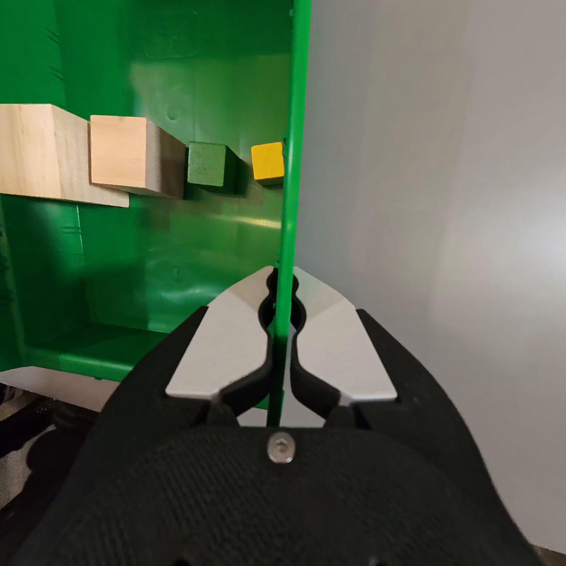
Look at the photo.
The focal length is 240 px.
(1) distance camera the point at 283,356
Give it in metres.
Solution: 0.096 m
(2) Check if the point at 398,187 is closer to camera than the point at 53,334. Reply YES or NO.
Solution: YES
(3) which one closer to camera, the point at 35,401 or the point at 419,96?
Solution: The point at 419,96
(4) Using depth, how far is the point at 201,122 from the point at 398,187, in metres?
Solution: 0.148 m
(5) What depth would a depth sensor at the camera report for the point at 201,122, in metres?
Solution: 0.171 m
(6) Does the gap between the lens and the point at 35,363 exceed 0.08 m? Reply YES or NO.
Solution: YES
